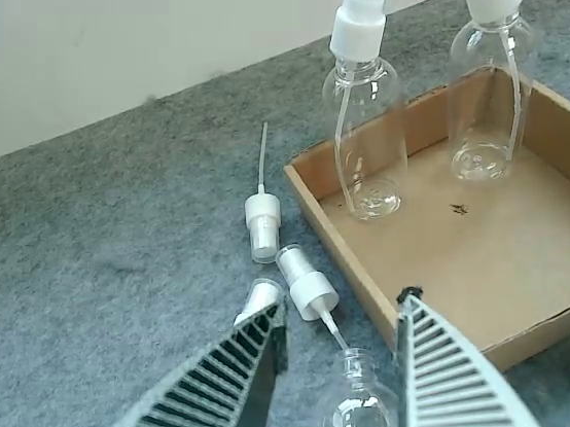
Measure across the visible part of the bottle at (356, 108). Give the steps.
Physical span ~ 3.8 cm
Opposite edges: (325, 112), (401, 103)
Span in the image = sqrt((401 - 325)**2 + (112 - 103)**2) = 77 px
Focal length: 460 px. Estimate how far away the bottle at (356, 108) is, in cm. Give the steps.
Distance = focal length * physical span / span in the image = 460 * 3.8 / 77 = 22.7 cm
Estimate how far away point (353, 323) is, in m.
0.250
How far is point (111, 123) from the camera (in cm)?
42.0
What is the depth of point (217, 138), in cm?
37.4
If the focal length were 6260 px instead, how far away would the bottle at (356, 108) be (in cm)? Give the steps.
Distance = focal length * physical span / span in the image = 6260 * 3.8 / 77 = 308.9 cm
